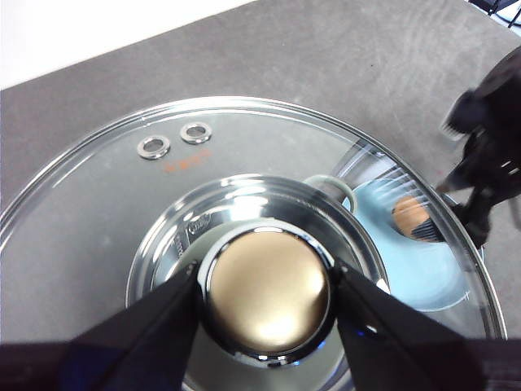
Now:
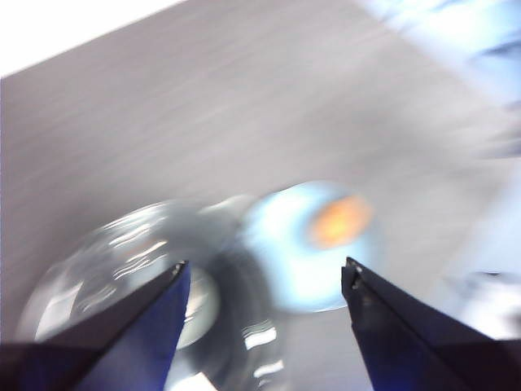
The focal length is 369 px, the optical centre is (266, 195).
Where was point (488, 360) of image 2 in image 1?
on the gripper
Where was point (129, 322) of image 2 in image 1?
on the gripper
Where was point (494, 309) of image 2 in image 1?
out of view
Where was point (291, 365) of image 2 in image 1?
hidden
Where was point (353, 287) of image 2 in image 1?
on the gripper
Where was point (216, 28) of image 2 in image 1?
[312, 22]
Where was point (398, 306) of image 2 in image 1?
on the gripper
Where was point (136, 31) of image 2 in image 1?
[234, 21]
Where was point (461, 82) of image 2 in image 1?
out of view
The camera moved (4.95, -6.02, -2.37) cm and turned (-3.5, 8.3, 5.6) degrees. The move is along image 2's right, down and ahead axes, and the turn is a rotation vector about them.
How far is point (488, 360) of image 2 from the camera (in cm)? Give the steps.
Same point in image 1: it moves with the camera, so can't triangulate
Estimated depth ≈ 6.0 cm
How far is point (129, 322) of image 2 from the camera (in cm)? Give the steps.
Same point in image 1: it moves with the camera, so can't triangulate
Estimated depth ≈ 8.7 cm
